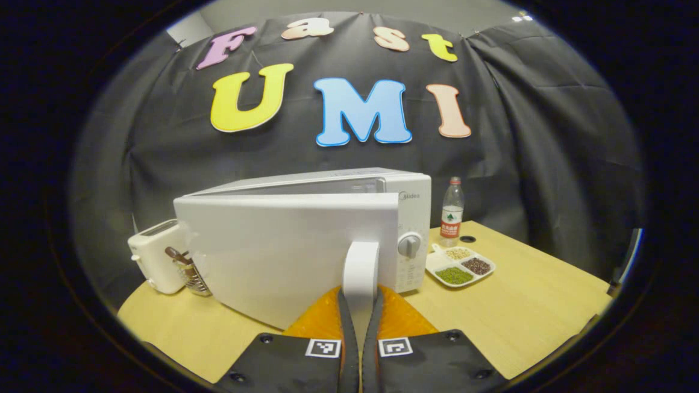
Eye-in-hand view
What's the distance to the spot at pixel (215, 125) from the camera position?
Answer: It's 55.4 centimeters away.
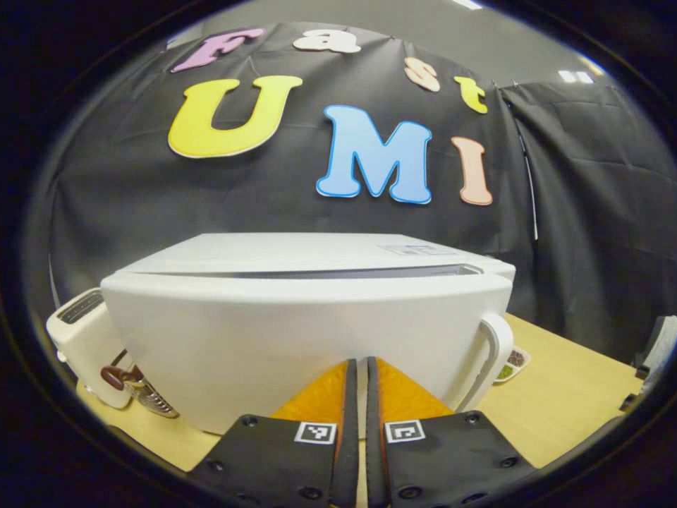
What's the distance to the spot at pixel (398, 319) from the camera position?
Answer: It's 13.6 centimeters away.
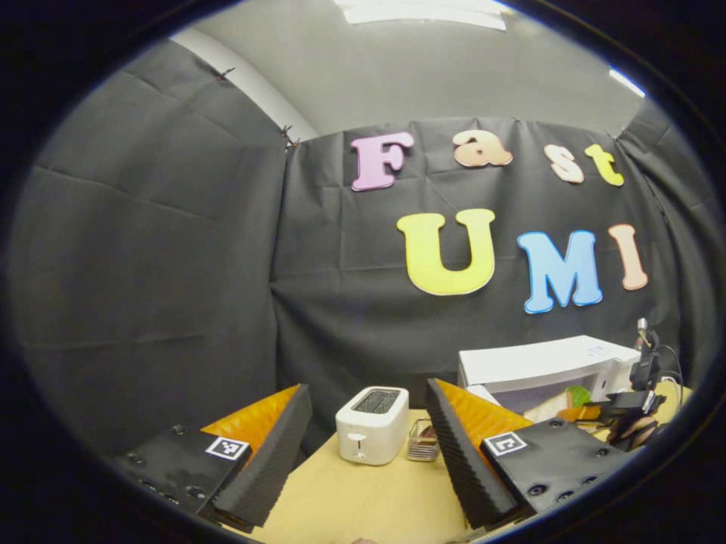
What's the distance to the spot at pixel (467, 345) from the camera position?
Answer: It's 73.8 centimeters away.
